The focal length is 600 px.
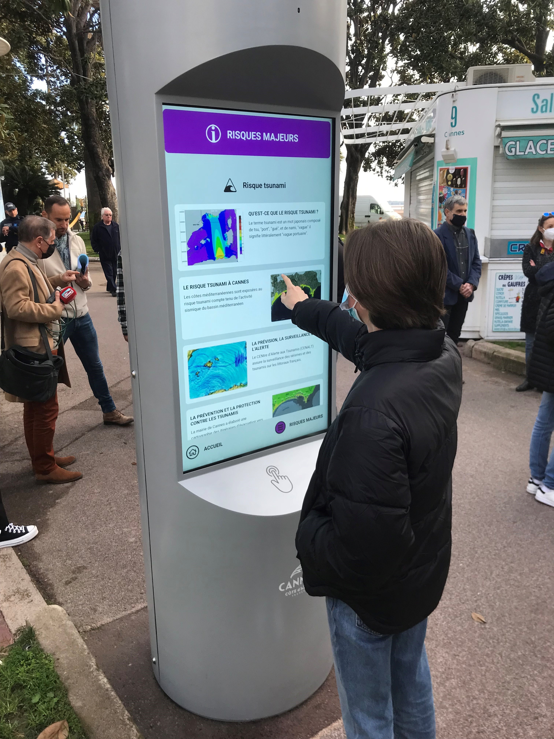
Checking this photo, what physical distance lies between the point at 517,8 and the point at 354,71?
489 cm

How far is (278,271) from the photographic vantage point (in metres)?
2.26

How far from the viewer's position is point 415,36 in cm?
1722

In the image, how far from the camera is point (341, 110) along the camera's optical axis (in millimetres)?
2268

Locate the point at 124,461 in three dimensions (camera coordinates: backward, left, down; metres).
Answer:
(-5.00, 1.28, 0.77)

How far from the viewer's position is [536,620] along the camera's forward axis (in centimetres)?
307

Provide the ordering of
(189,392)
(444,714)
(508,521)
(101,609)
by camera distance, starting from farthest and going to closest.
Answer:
(508,521)
(101,609)
(444,714)
(189,392)

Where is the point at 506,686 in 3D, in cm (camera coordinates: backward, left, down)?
(-265, -101, 140)

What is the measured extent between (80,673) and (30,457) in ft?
8.45

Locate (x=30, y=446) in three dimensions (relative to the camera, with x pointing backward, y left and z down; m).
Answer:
(-4.53, 1.87, 0.58)

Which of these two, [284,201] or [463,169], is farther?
[463,169]

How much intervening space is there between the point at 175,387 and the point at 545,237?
15.4ft

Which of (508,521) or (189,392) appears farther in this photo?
(508,521)

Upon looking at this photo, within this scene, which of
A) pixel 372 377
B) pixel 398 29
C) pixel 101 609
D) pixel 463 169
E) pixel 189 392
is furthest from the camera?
pixel 398 29

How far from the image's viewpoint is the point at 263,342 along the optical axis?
229 centimetres

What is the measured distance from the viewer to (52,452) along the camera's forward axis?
463cm

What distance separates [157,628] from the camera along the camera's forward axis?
7.89 feet

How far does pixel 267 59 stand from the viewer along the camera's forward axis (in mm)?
1885

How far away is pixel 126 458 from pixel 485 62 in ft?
60.7

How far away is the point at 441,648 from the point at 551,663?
19.5 inches

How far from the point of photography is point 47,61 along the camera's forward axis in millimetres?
22438

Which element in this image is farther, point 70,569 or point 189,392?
point 70,569

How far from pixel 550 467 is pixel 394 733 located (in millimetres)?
2738
